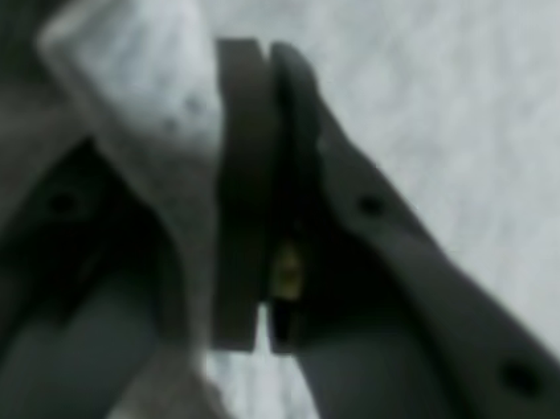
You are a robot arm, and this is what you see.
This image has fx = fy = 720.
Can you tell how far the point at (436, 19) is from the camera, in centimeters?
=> It's about 27.7 centimeters away.
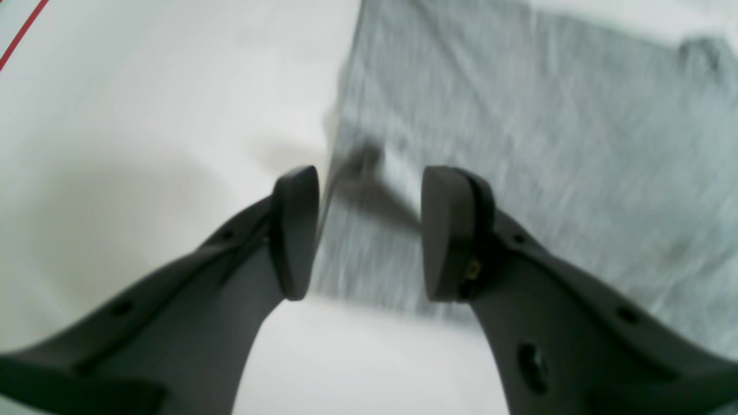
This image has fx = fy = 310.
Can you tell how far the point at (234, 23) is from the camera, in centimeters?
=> It's about 25.3 centimeters away.
